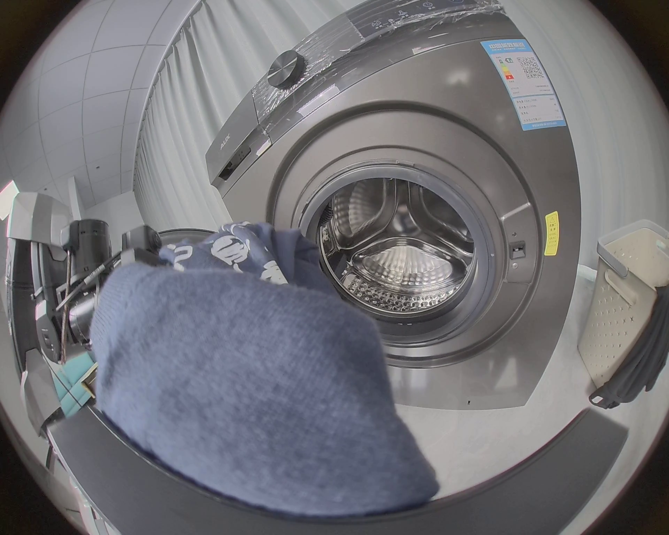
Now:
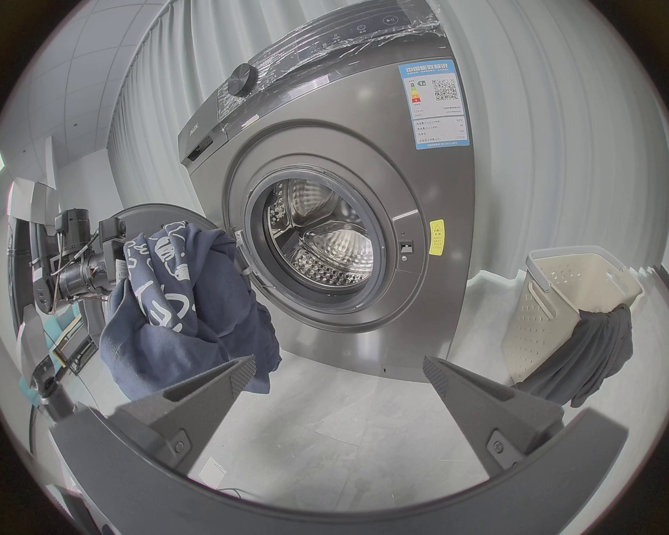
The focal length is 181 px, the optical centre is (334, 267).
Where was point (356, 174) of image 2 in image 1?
[455, 165]
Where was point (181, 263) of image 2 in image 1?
moved
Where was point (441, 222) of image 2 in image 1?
[556, 215]
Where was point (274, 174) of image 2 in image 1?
[340, 176]
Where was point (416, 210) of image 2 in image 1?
[528, 203]
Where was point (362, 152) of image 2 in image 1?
[462, 136]
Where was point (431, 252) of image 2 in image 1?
[546, 252]
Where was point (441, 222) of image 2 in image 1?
[556, 214]
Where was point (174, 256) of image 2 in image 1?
moved
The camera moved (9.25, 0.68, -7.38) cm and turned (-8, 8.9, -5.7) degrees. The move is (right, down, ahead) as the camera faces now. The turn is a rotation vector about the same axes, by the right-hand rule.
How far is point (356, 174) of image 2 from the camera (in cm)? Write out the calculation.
In image 1: (455, 165)
Lens distortion: too large to triangulate
Depth ≈ 24.4 cm
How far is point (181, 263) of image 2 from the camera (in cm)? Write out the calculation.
In image 1: it moved, so can't triangulate
Depth ≈ 16.1 cm
